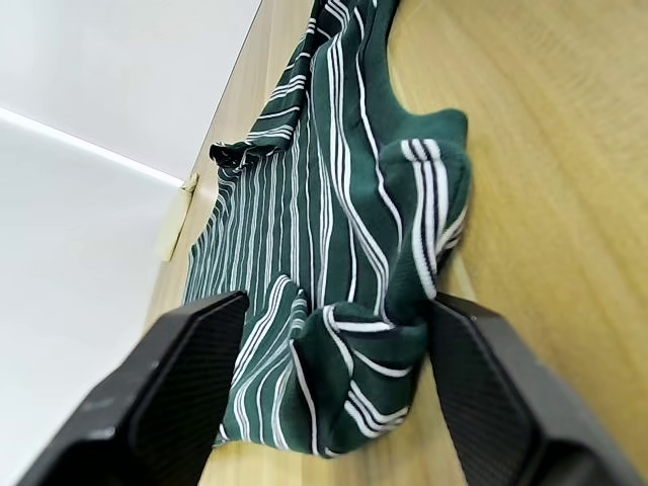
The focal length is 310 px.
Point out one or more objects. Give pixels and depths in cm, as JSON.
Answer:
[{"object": "white wall", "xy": [102, 101], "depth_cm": 75.3}]

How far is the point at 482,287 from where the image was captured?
9.8cm

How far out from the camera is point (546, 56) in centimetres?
10.2

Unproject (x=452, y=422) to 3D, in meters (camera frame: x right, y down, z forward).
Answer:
(0.031, 0.040, 0.076)

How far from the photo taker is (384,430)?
9.8 centimetres

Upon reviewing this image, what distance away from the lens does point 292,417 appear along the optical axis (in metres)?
0.108

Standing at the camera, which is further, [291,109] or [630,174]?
[291,109]

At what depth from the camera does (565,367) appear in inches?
3.01

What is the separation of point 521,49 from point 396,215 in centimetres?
7.5

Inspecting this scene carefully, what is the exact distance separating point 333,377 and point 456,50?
14.4 centimetres

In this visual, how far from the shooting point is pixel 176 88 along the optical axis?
29.60 inches

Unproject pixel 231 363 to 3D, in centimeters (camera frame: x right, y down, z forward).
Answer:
(-2.9, 3.0, 9.0)

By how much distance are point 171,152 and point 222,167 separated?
630 mm

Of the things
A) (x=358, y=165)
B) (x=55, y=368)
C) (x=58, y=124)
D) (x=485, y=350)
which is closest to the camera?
(x=485, y=350)

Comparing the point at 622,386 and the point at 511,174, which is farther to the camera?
the point at 511,174

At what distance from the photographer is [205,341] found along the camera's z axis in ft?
0.239

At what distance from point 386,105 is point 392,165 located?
67 millimetres

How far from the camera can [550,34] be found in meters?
0.102
